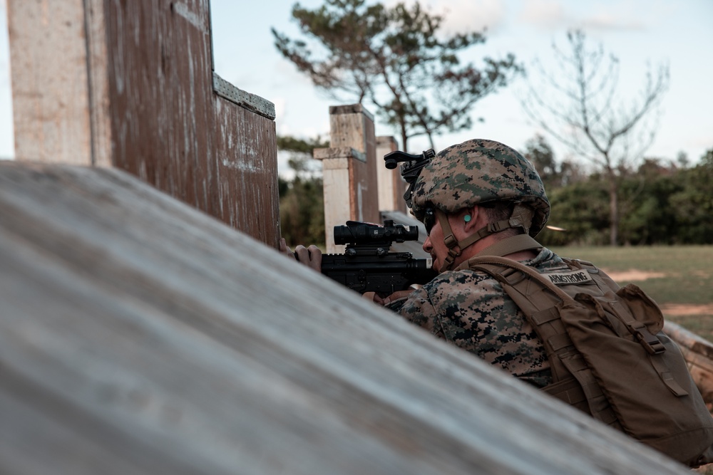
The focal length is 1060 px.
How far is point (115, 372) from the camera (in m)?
1.087
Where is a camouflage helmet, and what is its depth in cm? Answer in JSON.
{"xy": [480, 180], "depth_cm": 223.2}
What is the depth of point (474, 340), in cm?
201.8
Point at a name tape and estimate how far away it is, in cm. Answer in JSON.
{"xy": [569, 278], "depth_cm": 206.7}
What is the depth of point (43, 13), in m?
1.468
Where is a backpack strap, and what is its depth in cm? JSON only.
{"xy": [549, 332], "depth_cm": 194.2}
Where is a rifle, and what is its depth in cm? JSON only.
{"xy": [376, 259], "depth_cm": 227.3}
